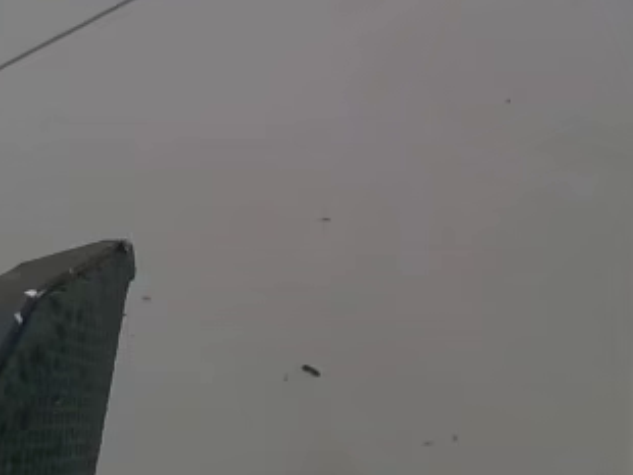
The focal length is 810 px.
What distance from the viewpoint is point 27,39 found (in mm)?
250

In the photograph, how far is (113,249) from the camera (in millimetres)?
98

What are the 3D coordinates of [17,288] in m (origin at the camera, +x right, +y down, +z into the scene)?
(-0.029, 0.005, 0.078)

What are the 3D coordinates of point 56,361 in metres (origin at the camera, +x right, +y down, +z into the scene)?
(-0.025, 0.012, 0.077)

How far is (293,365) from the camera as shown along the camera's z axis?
0.175 m

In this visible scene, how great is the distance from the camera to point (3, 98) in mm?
237

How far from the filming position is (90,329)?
0.288 feet

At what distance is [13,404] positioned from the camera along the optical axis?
0.068 meters

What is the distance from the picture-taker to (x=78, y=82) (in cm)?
23.8

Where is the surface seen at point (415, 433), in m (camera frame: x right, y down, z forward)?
(0.020, 0.040, 0.165)

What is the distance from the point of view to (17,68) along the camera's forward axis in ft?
0.798

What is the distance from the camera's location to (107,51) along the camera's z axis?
244 millimetres
